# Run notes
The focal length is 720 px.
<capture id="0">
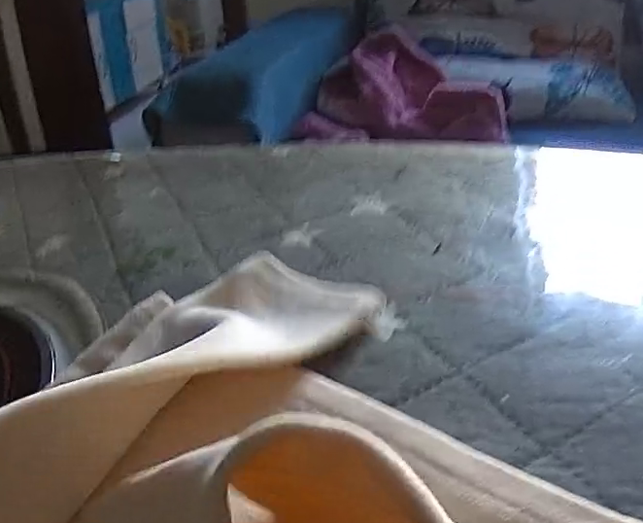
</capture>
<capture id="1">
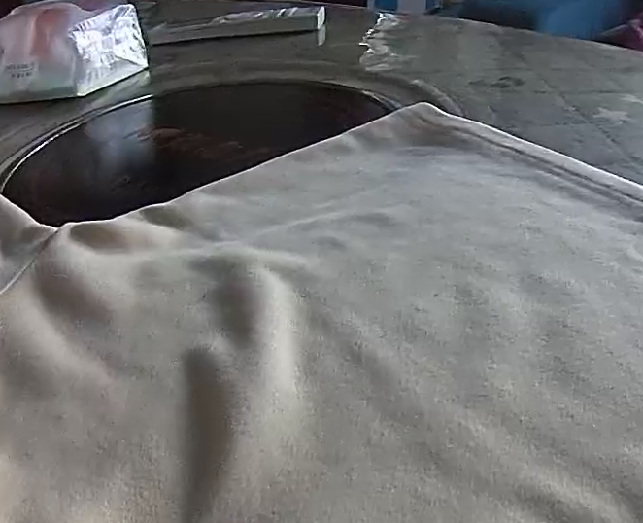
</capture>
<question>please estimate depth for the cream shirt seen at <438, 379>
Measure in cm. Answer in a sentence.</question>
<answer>From where the picture was taken, the cream shirt seen at <438, 379> is about 19.8 cm away.</answer>
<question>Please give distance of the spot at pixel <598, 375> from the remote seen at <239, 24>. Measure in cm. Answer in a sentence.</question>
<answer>The segment joining the spot at pixel <598, 375> and the remote seen at <239, 24> has a length of 51.1 cm.</answer>
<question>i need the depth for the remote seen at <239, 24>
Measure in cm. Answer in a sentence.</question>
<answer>The remote seen at <239, 24> appears at a camera distance of 61.4 cm.</answer>
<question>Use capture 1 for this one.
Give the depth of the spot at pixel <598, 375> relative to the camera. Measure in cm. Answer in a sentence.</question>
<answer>The camera sees the spot at pixel <598, 375> at a depth of 19.2 cm.</answer>
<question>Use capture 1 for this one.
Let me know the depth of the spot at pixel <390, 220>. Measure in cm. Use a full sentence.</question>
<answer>The distance between the camera and the spot at pixel <390, 220> comes out to 28.5 cm.</answer>
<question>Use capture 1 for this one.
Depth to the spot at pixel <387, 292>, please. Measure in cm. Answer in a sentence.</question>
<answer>The distance from the camera to the spot at pixel <387, 292> is 23.8 cm.</answer>
